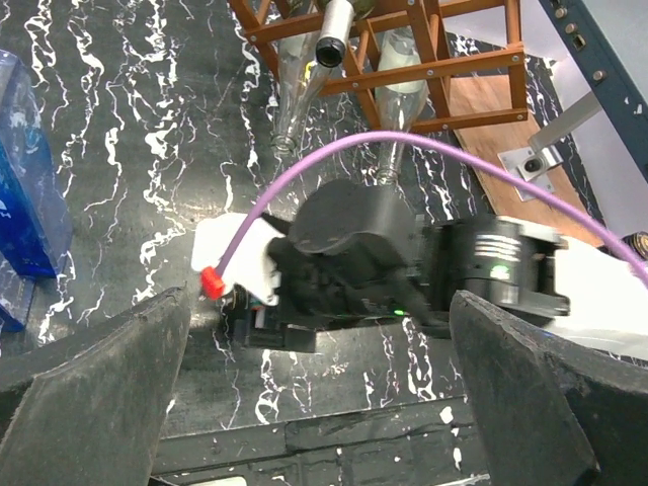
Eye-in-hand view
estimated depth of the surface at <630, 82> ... 48.2 centimeters
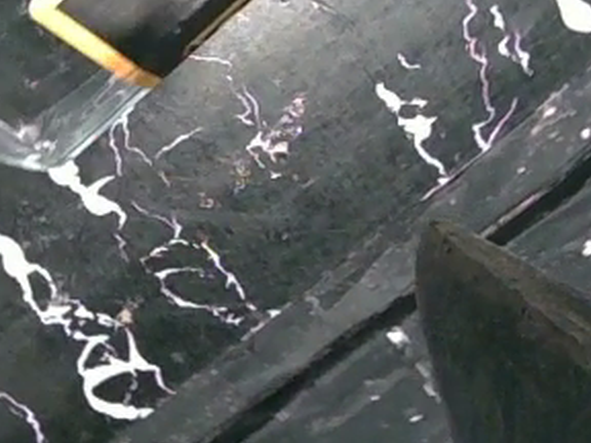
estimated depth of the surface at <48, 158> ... 27.1 centimeters
